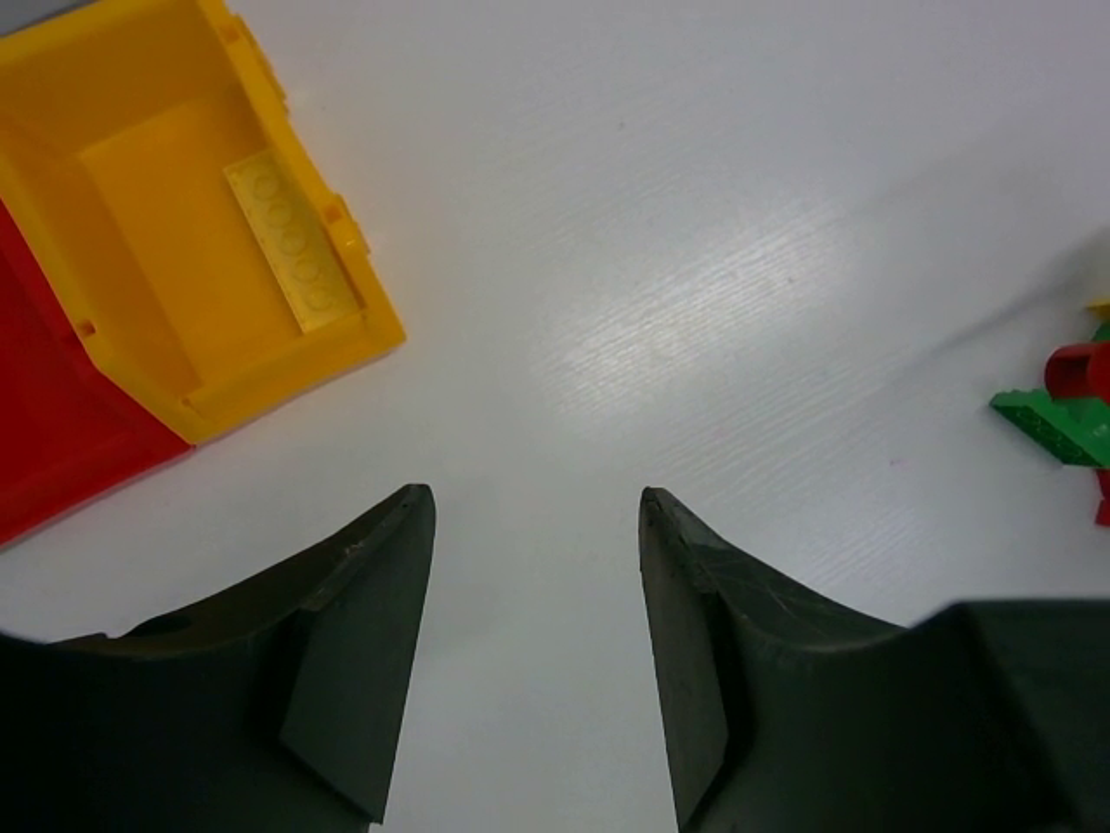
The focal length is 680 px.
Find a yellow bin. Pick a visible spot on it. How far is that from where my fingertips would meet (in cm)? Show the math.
Where the fingertips would meet: pixel (532, 500), depth ~ 14.9 cm
Yellow bin: pixel (202, 259), depth ~ 35.0 cm
Forward = object depth - fingertip depth = 35.0 - 14.9 = 20.1 cm
Right of the fingertips ~ -18.0 cm
Down from the fingertips ~ -10.3 cm
Total distance = sqrt(forward**2 + right**2 + down**2) = sqrt(20.1**2 + (-18.0)**2 + (-10.3)**2) = 28.9 cm
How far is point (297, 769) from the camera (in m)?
0.076
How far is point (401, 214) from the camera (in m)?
0.366
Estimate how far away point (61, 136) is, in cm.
32.7
